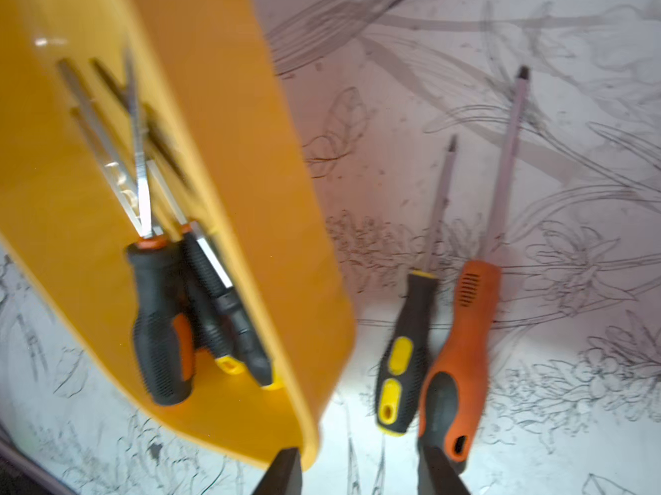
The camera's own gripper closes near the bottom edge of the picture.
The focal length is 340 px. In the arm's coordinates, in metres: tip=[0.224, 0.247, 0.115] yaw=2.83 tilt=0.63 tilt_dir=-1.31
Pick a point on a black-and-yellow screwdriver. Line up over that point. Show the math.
Black-and-yellow screwdriver: pixel (404, 356)
Where the gripper would land: (419, 393)
Gap right in the picture ≈ -0.008 m
Gap up in the picture ≈ 0.016 m
Picture right, in the arm's axes = (cos(yaw), sin(yaw)) = (cos(2.83), sin(2.83)) = (-0.952, 0.307)
Picture up, in the arm's axes = (-sin(yaw), cos(yaw)) = (-0.307, -0.952)
Move = gap right × picture right + gap up × picture up = -0.008 × (-0.952, 0.307) + 0.016 × (-0.307, -0.952) = (0.003, -0.018) m
Goal = tip + move = (0.224, 0.247) + (0.003, -0.018) = (0.227, 0.229) m
Distance to move = √(0.003² + (-0.018)²) = 0.018 m
Lined up before moving (within 0.02 m)? 0.018 < 0.02, so yes
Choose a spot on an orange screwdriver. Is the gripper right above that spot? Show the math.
Orange screwdriver: pixel (464, 341)
Where the gripper would land: (419, 393)
Gap right in the picture ≈ 0.022 m
Gap up in the picture ≈ 0.026 m
Picture right, in the arm's axes = (cos(yaw), sin(yaw)) = (cos(2.83), sin(2.83)) = (-0.952, 0.307)
Picture up, in the arm's axes = (-sin(yaw), cos(yaw)) = (-0.307, -0.952)
Move = gap right × picture right + gap up × picture up = 0.022 × (-0.952, 0.307) + 0.026 × (-0.307, -0.952) = (-0.029, -0.018) m
Goal = tip + move = (0.224, 0.247) + (-0.029, -0.018) = (0.195, 0.229) m
Distance to move = √((-0.029)² + (-0.018)²) = 0.034 m
Lined up (within 0.02 m)? 0.034 ≥ 0.02, so no
